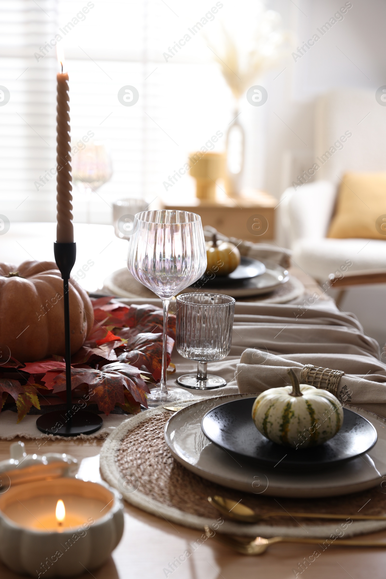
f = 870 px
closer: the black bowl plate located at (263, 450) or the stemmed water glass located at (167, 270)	The black bowl plate
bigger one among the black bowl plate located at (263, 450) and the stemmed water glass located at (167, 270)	The stemmed water glass
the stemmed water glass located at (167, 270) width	94mm
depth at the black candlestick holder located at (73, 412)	1049mm
